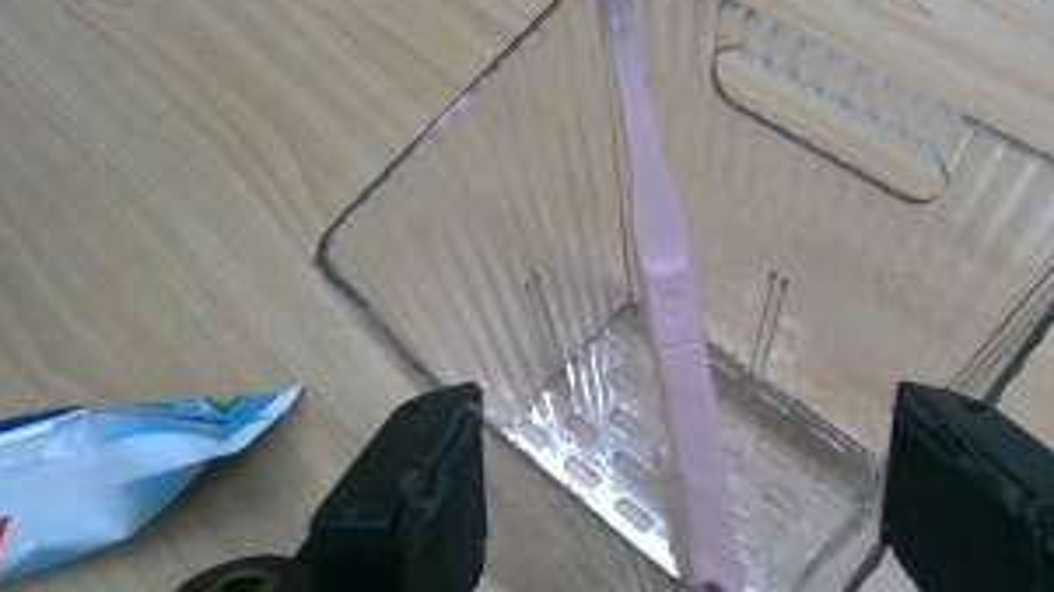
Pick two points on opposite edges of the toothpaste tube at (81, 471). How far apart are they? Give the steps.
Physical size ~ 4.0 cm
Endpoints: (64, 408), (103, 546)
Size in pixels = sqrt((103 - 64)**2 + (546 - 408)**2) = 143 px
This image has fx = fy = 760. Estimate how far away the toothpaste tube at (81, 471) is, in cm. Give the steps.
Depth = focal length * physical size / size in pixels = 760 * 4.0 / 143 = 21.3 cm
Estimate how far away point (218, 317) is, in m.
0.262
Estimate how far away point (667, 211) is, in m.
0.165
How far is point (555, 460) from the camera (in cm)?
23.1
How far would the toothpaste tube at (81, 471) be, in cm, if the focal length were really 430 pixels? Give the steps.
Depth = focal length * physical size / size in pixels = 430 * 4.0 / 143 = 12.0 cm
